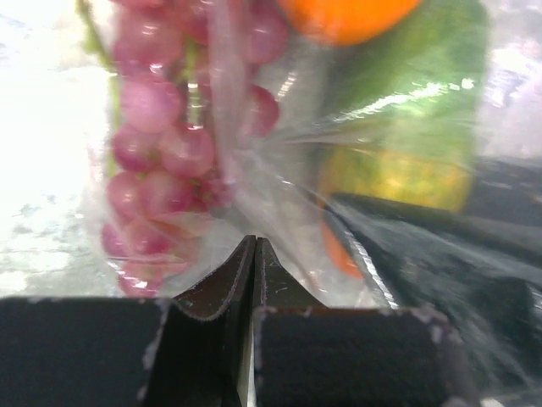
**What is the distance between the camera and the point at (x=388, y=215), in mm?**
Its depth is about 116 millimeters.

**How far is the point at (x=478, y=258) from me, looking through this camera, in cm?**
Roughly 10.0 centimeters.

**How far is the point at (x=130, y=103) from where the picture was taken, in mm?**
122 millimeters or so.

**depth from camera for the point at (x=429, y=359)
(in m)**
0.030 meters, roughly.

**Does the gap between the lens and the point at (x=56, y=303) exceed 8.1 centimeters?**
Nope.

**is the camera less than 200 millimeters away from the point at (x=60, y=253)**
Yep.

